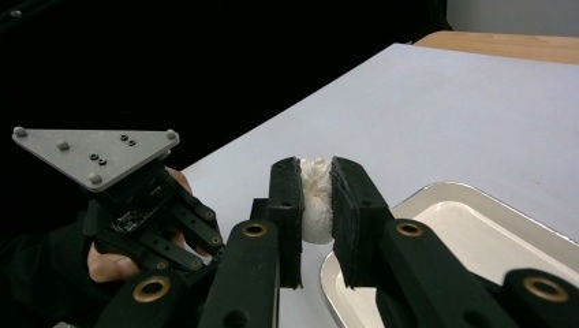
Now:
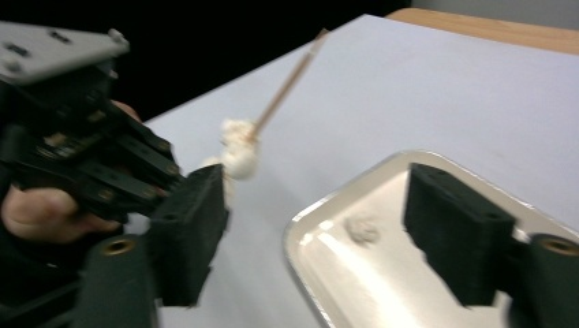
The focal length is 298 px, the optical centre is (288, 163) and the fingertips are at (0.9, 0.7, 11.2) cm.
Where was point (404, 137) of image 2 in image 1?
[435, 167]
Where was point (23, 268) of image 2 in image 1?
[101, 299]
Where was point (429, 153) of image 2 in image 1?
[459, 185]
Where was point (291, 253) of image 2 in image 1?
[325, 286]
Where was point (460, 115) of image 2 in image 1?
[494, 142]
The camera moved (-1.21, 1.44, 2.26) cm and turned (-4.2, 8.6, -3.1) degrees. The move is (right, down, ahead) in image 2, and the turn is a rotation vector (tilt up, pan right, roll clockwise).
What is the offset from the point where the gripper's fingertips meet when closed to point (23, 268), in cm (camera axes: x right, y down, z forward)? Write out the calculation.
Same point in image 1: (101, 299)
Lens distortion: small
With the camera's turn undone = (101, 299) rotated by (4.2, -8.6, 3.1) degrees = (32, 275)
Parallax in x = 32 - 23 = 9 px, too small to triangulate
Depth ~ 21.7 cm
Right of the camera ~ -19.5 cm
Down from the camera ~ 7.7 cm
From the fingertips = (right, down, depth) - fingertips = (-19.5, 7.7, 21.7) - (0.9, 0.7, 11.2) = (-20.4, 7.0, 10.5) cm
Between the fingers? no
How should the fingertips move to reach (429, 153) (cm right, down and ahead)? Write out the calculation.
Same point in image 1: (459, 185)
Lens distortion: small
With the camera's turn undone = (459, 185) rotated by (4.2, -8.6, 3.1) degrees = (403, 170)
Parallax in x = 403 - 429 = -26 px
Pixels from centre = 403 - 288 = 115 px
Depth = (focal length * move right - pixels from centre * move ahead) / parallax = (298 * (-1.21) - 115 * 2.26) / (-26) = (-360.58 - 259.9) / (-26) = -620.48 / (-26) = 23.9 cm
Right of the camera = (x - centre x) * depth / focal length = (429 - 288) * 23.9 / 298 = 11.3 cm
Down from the camera = (y - centre y) * depth / focal length = (153 - 163) * 23.9 / 298 = -0.8 cm
From the fingertips = (right, down, depth) - fingertips = (11.3, -0.8, 23.9) - (0.9, 0.7, 11.2) = (10.4, -1.5, 12.7) cm
Between the fingers? no
